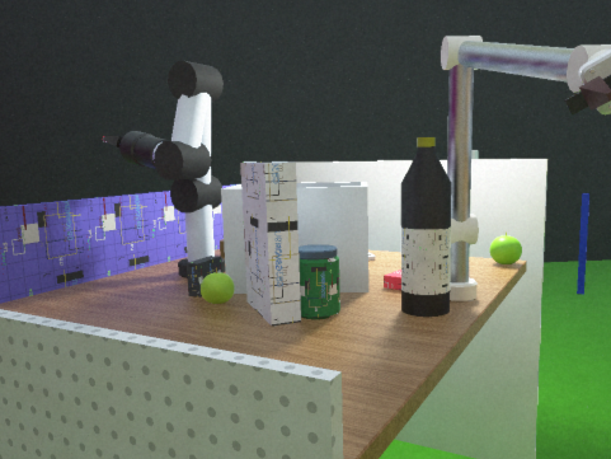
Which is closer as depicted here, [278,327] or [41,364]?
[41,364]

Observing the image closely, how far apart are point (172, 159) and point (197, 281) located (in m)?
0.282

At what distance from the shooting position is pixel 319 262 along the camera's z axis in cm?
93.2

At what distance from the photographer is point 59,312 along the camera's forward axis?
1061 millimetres

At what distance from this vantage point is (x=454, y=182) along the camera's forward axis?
101.0 centimetres

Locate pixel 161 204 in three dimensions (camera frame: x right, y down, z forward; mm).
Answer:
(-391, -69, 1512)

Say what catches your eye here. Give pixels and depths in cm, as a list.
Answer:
- box (200, 272): 113.2 cm
- bottle (426, 234): 92.1 cm
- jar (319, 281): 93.5 cm

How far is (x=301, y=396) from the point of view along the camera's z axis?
1.468 ft

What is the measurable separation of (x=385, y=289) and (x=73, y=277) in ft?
2.359

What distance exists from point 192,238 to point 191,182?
13.6cm

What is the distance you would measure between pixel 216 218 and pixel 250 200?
2.433 ft

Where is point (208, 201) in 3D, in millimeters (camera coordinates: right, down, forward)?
(-230, -66, 1316)

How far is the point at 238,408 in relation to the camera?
1.591 feet

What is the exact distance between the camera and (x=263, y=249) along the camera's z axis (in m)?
0.932

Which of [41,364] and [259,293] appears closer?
[41,364]

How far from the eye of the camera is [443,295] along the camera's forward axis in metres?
0.943

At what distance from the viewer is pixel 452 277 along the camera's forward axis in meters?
1.036
